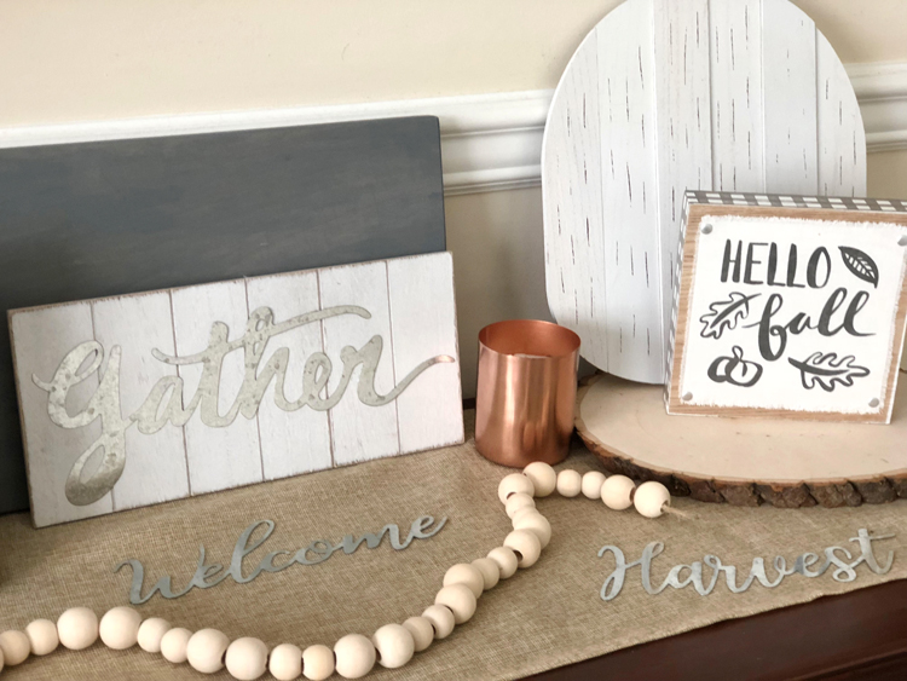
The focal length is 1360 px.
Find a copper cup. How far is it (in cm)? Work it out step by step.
Pixel: (525, 392)
Endpoints: (519, 466), (532, 321)
Span in the image = √((532 − 519)² + (466 − 321)²) = 146 px
True span ≈ 11.0 cm
Depth = focal length × true span ÷ span in the image = 1360 × 11.0 ÷ 146 = 102.5 cm
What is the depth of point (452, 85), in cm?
106.6
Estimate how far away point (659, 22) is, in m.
1.07
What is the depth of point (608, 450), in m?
1.01
